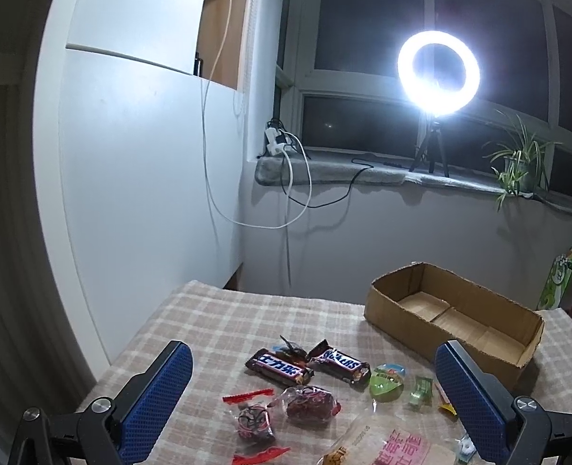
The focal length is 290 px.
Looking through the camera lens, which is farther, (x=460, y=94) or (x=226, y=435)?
(x=460, y=94)

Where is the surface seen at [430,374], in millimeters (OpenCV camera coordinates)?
(184, 181, 309)

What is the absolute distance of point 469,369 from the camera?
2.85 inches

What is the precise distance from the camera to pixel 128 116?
1.088 feet

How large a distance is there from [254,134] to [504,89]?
1.48 metres

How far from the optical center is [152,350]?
346 millimetres

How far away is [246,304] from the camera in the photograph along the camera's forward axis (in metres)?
0.47

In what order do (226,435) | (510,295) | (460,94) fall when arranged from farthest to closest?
(510,295)
(460,94)
(226,435)

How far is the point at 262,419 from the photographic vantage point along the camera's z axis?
22.8 centimetres

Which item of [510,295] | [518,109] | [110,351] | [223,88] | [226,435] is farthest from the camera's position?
[518,109]

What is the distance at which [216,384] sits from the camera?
30.0 cm

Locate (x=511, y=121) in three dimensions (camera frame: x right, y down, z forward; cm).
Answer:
(123.7, -66.8, 119.3)

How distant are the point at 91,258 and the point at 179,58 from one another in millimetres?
355

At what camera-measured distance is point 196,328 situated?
40.0 centimetres

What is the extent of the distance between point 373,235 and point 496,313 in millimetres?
478

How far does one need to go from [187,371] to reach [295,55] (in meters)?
1.59

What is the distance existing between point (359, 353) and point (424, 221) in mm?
563

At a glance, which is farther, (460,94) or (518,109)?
(518,109)

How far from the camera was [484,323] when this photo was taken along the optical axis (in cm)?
39.4

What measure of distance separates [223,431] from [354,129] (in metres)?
1.51

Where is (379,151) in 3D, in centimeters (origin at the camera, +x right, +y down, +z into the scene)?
(49.4, -44.7, 148.8)

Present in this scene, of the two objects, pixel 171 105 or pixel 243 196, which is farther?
pixel 243 196

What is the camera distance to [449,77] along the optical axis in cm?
71.1
